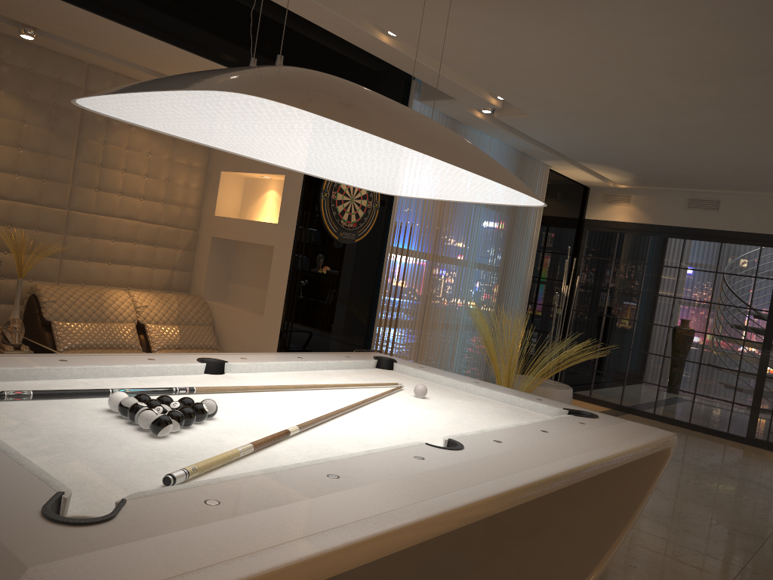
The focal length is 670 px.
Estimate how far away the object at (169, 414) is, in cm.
185.2
